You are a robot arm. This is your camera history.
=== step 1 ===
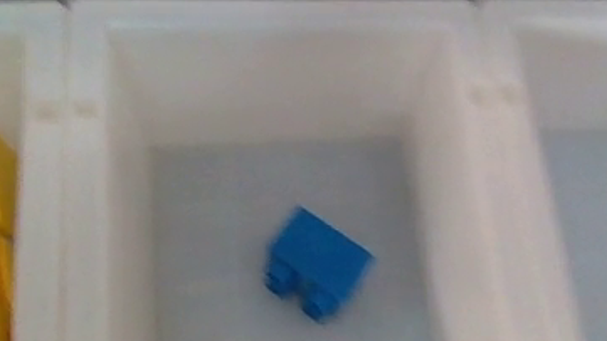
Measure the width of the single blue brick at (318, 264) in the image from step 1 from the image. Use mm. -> 33 mm
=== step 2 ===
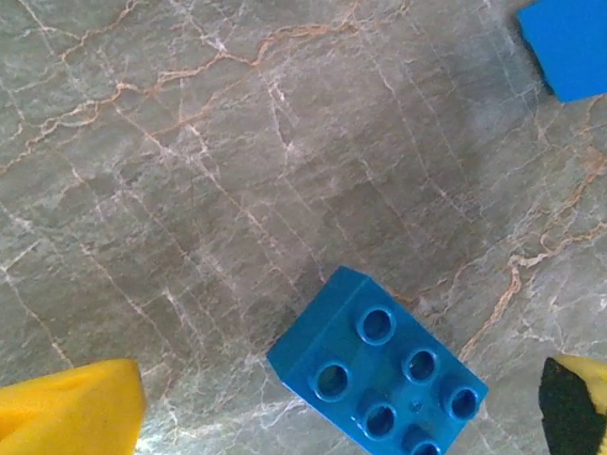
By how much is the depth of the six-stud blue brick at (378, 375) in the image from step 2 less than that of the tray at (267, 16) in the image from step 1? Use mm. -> 81 mm
